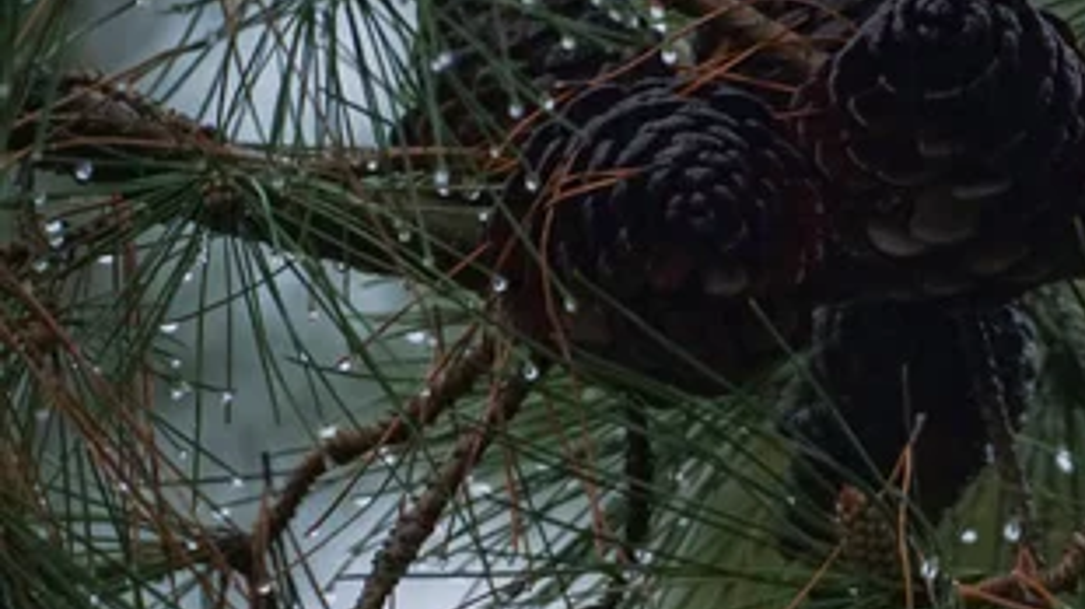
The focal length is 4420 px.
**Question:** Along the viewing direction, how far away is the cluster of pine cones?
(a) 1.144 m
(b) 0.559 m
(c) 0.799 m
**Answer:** c

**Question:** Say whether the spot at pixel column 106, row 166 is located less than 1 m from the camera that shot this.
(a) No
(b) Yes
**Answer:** b

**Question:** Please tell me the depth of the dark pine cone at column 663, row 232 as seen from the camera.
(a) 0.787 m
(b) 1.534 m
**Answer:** a

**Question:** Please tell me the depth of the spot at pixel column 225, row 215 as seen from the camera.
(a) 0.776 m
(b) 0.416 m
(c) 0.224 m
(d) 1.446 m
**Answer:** a

